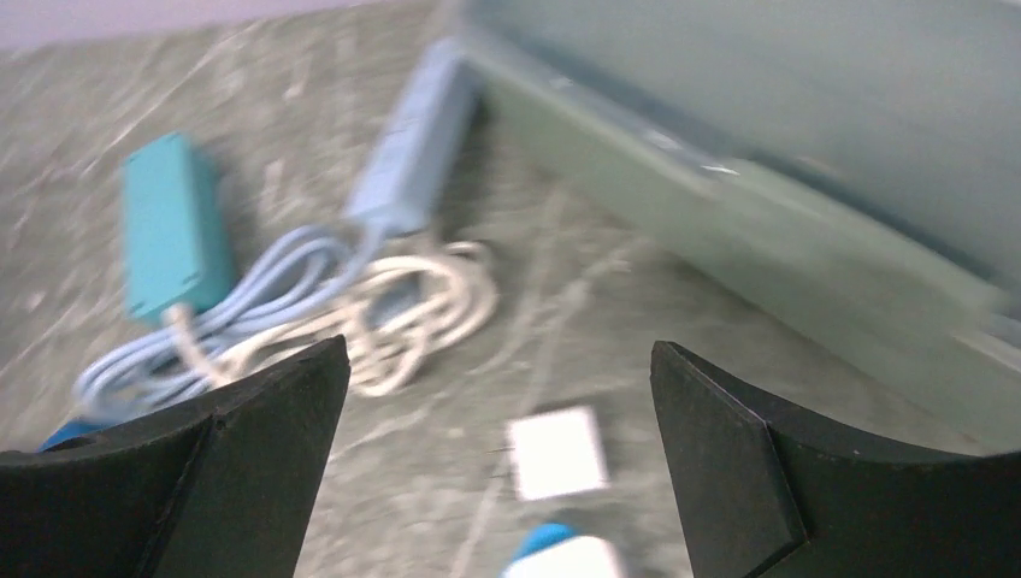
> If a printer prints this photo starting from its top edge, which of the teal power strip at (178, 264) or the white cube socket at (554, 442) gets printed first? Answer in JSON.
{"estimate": "the teal power strip"}
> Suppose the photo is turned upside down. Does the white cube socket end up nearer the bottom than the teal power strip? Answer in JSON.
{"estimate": "no"}
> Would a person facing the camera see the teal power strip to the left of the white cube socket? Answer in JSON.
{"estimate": "no"}
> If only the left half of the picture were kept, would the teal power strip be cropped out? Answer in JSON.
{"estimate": "no"}
